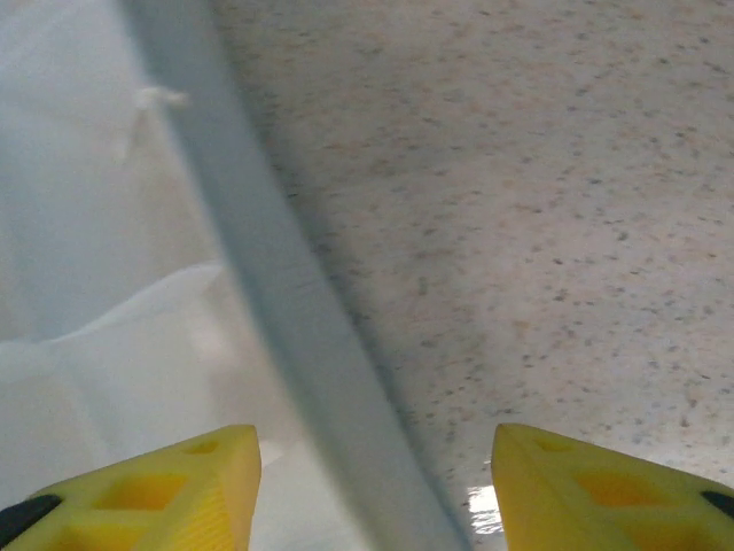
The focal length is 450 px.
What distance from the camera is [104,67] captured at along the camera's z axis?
8.35 inches

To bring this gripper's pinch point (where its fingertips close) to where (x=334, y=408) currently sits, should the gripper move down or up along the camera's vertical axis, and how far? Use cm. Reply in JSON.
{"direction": "down", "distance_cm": 2.3}

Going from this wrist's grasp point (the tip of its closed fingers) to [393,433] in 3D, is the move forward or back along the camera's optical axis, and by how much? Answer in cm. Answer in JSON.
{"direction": "forward", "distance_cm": 10.8}

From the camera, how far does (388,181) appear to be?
0.20m

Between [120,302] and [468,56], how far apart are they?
19.6cm

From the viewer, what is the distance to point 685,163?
185mm

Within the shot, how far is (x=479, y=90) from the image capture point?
0.19 m

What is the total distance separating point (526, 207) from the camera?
193 mm

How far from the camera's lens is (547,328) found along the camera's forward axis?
0.634 ft

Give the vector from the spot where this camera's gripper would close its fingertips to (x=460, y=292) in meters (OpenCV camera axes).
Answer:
(0.039, -0.029, 0.104)

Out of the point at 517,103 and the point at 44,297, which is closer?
the point at 517,103

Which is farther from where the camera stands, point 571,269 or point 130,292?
point 130,292

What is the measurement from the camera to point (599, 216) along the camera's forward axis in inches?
7.46

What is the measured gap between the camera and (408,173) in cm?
19.8

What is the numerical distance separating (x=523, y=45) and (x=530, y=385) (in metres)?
0.15

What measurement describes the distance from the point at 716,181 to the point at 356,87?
0.16 m

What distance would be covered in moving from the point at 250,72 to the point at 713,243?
21.4cm

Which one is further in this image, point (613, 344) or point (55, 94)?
point (55, 94)

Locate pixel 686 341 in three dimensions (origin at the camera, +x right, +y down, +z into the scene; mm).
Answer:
(133, 26, 187)

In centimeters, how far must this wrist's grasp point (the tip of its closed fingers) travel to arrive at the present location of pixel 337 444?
11.5

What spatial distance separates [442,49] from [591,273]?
0.12 m

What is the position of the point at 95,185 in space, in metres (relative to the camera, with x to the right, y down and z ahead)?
(-0.132, -0.046, 0.215)

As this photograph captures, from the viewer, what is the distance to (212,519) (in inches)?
2.69

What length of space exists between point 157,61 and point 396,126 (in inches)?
4.62

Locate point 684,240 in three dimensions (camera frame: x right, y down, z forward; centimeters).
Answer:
(13.2, -1.7, 18.6)
